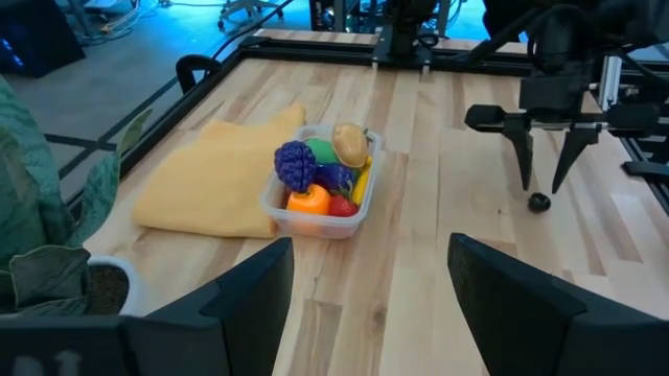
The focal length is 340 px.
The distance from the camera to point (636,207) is forty-two centimetres.
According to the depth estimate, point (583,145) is thirty-eight centimetres from the camera.
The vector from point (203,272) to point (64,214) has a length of sixteen centimetres.
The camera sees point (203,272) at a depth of thirty-seven centimetres.
